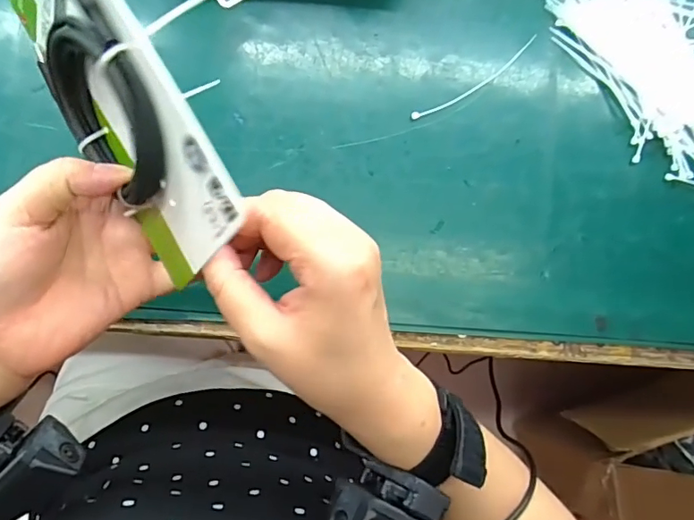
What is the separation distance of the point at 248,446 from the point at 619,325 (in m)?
0.281

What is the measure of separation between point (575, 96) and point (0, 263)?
1.286ft

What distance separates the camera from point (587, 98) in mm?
395

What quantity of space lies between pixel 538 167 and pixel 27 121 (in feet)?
1.180

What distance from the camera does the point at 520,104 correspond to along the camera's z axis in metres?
0.387

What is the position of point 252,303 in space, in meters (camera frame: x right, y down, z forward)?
(-0.041, 0.019, 0.218)

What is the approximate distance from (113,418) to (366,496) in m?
0.256

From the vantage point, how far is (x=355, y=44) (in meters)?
0.372

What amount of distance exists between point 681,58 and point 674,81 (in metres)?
0.020

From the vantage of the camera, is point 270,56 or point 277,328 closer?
point 277,328

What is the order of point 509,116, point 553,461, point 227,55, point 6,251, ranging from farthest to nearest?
point 553,461 > point 509,116 > point 227,55 > point 6,251

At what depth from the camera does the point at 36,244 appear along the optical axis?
0.215m

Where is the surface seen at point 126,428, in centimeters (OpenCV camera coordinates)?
(-17.3, 13.2, 38.7)

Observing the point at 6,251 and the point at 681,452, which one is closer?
the point at 6,251

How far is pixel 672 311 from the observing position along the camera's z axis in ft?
1.267

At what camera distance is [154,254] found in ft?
0.860

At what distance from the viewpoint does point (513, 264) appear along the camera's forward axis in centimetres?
36.9

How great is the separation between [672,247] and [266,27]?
0.340 m

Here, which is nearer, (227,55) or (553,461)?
(227,55)

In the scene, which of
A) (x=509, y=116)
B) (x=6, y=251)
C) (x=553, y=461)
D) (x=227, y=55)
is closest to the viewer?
(x=6, y=251)

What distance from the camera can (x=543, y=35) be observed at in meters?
0.395

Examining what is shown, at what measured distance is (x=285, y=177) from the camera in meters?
0.347

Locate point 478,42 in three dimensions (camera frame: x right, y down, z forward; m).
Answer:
(0.099, -0.165, 0.389)
